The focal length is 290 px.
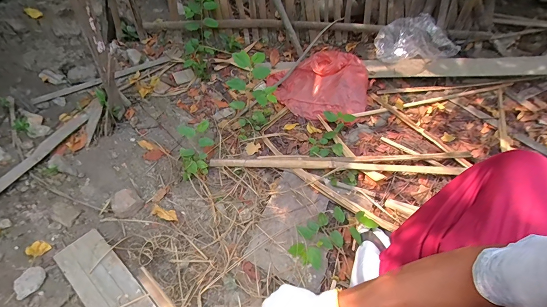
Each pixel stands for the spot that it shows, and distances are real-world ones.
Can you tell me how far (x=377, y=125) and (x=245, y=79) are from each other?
576 millimetres

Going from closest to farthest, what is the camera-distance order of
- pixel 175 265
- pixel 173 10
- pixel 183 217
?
pixel 175 265 < pixel 183 217 < pixel 173 10

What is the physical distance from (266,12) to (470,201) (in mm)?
1153

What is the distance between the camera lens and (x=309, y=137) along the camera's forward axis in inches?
40.66

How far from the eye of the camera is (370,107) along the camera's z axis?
45.10 inches

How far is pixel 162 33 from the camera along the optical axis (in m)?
1.35

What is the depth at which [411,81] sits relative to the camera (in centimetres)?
117.9

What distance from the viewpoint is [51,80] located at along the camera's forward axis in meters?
1.07

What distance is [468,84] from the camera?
3.899ft

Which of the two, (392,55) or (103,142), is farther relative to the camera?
(392,55)

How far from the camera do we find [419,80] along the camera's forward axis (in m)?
1.18

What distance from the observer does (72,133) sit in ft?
3.08

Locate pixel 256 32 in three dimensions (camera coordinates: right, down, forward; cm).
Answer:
(-7.8, -55.8, 132.6)

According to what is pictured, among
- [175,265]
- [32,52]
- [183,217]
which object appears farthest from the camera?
[32,52]

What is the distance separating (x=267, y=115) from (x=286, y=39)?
0.43m

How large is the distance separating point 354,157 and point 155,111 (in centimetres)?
75.7

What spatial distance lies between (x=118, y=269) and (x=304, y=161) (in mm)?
586

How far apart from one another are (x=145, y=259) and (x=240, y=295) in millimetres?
265

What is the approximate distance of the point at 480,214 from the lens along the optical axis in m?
0.49

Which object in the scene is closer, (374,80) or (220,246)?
(220,246)

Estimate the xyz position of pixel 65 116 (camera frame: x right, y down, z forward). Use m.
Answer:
(-0.715, -0.126, 0.985)

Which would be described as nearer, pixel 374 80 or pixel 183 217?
pixel 183 217

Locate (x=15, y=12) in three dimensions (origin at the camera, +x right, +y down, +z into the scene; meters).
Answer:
(-1.024, -0.562, 1.140)
